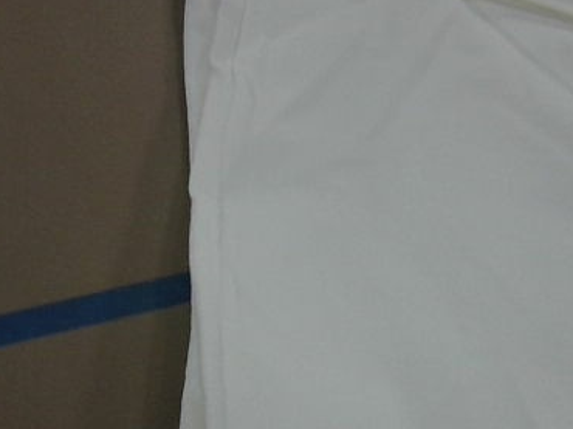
Let me know how far beyond the surface at (188, 152) the surface at (548, 31) sits along the viewing direction.
Answer: That's about 1.8 in.
Estimate the distance between the camera and the surface at (454, 68).
Answer: 10.8 in from the camera.
Which is more close to camera, the surface at (121, 59) or the surface at (180, 350)?
Answer: The surface at (180, 350).
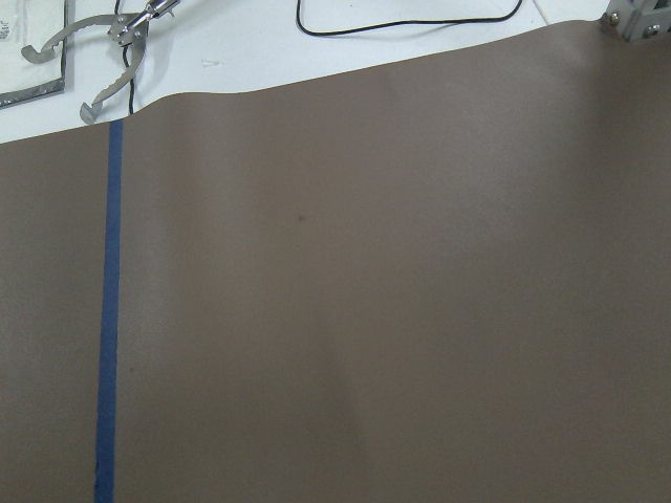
Let me know how far beyond the surface at (304, 335) the surface at (114, 33) sits along the viewing direction.
Answer: That's about 10.2 in.
Estimate the distance between the camera and the surface at (381, 458).
Answer: 9.4 in from the camera.
Which is more close to camera, the surface at (20, 226) or the surface at (572, 423)?
Answer: The surface at (572, 423).
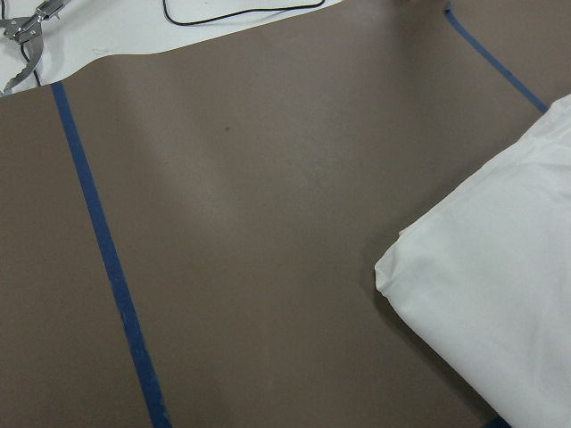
Estimate the distance between the camera and the surface at (502, 221).
Answer: 12.6 in from the camera.
